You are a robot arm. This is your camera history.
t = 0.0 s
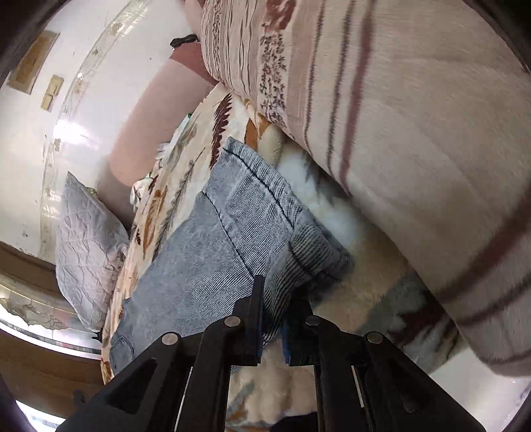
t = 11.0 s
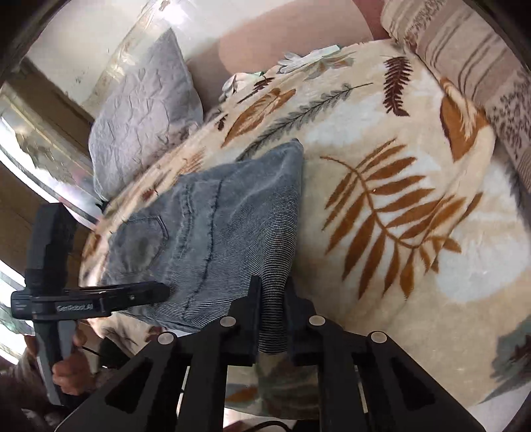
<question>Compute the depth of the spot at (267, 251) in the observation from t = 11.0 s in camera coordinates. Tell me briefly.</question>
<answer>It's about 139 mm away.</answer>
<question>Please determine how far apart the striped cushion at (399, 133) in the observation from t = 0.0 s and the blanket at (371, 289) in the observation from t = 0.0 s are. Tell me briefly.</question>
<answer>My estimate is 82 mm.</answer>
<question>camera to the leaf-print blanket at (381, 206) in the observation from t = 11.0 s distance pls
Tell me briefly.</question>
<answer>Roughly 152 mm from the viewpoint.</answer>
